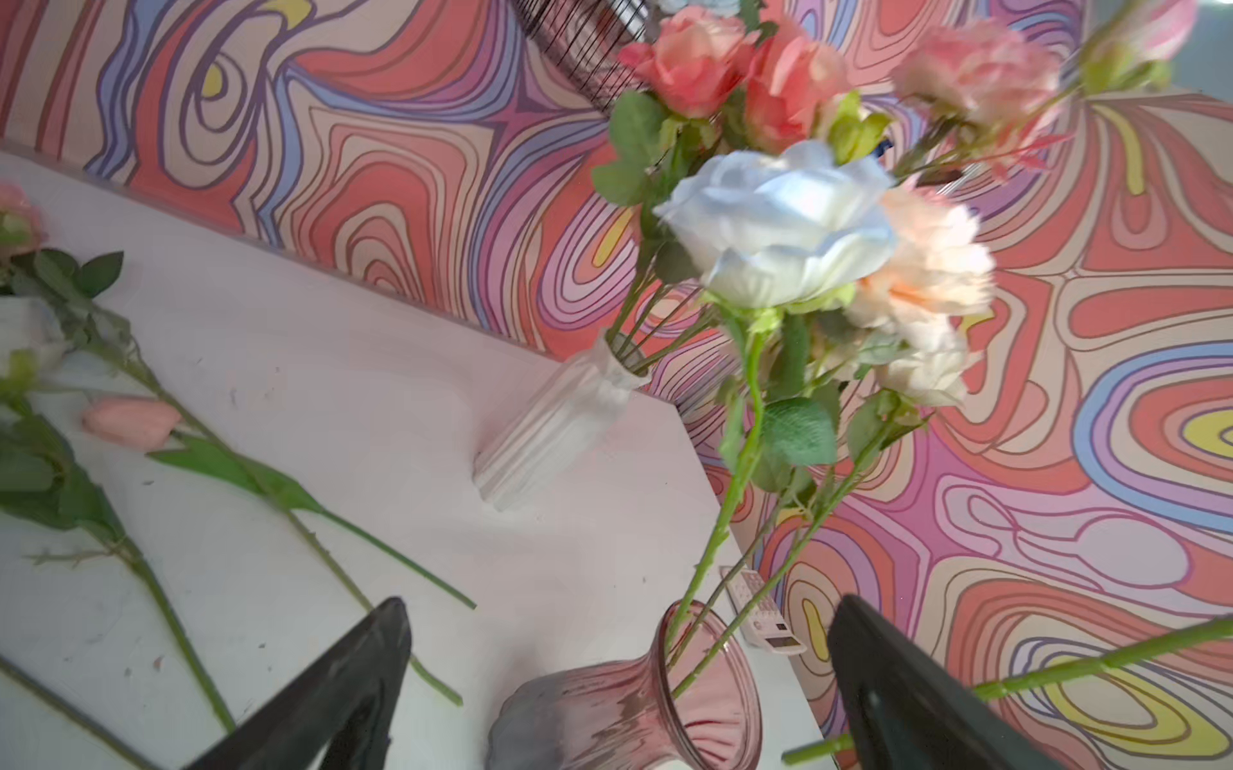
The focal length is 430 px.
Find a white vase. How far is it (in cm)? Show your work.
Location: (575, 407)
Opposite edges: (529, 403), (582, 452)
Size in pixels = √((582 − 529)² + (452 − 403)²) = 72 px
Real size ≈ 7.5 cm
Distance from the camera = focal length × real size / size in pixels = 430 × 7.5 / 72 = 44.8 cm
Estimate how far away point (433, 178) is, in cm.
55.4
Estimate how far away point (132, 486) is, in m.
0.311
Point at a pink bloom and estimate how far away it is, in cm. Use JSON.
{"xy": [130, 421], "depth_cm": 30.9}
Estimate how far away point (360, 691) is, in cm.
8.1
